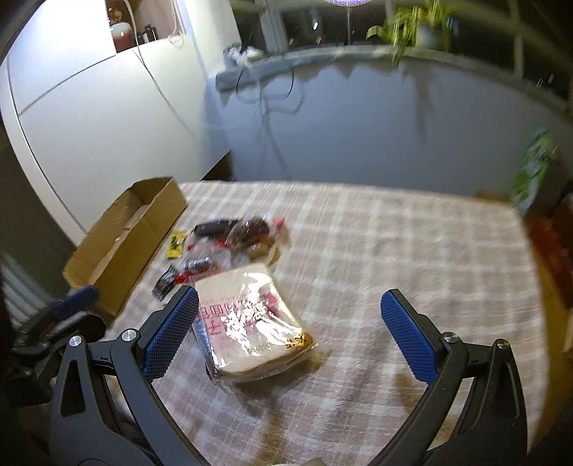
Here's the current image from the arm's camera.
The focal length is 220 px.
Estimate the camera's range to the spot at column 208, row 151. Roughly is fine.
Answer:
0.74 m
Estimate the camera's range to the spot at column 105, row 174. Roughly is fine.
Answer:
0.39 m
Estimate the camera's range to the spot at column 288, row 150. Roughly is fine.
Answer:
0.77 m
Estimate the camera's range to the spot at column 439, row 147. Roughly is fine.
Answer:
0.54 m
Estimate the camera's range to the spot at column 470, row 184. Roughly is fine.
Answer:
0.57 m
Estimate the camera's range to the spot at column 359, row 277. Roughly is fine.
Answer:
0.22 m
Camera distance of the spot at column 287, row 171? Roughly is fine.
Answer:
0.84 m
